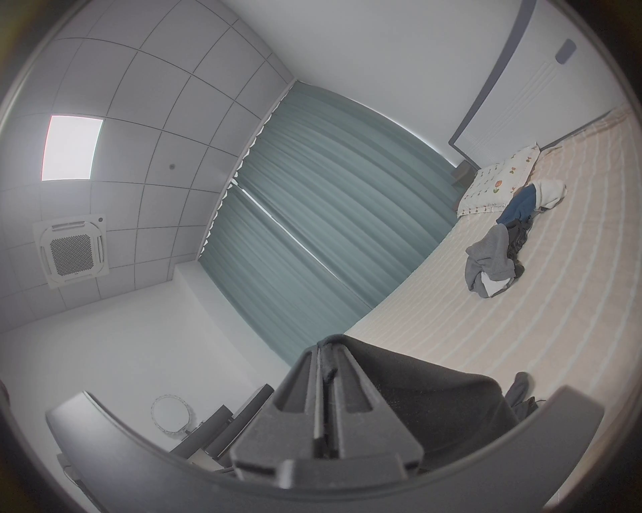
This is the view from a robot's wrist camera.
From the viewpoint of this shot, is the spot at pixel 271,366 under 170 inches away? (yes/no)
yes
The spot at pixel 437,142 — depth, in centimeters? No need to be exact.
I'd say 121 centimeters.
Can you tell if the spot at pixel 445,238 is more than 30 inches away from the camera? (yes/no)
yes
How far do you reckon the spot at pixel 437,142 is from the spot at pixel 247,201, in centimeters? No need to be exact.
approx 231 centimeters
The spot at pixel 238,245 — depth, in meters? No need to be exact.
About 2.37 meters.
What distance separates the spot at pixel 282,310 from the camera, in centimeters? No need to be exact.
Estimated at 227 centimeters.
